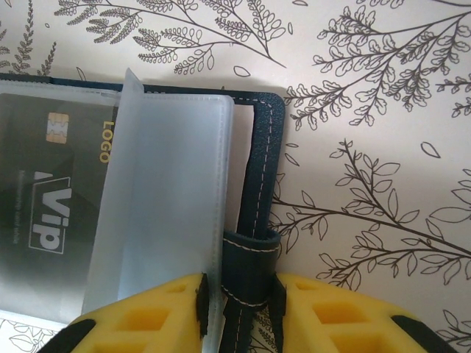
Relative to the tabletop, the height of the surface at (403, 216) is 0 millimetres.
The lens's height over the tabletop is 91 millimetres.
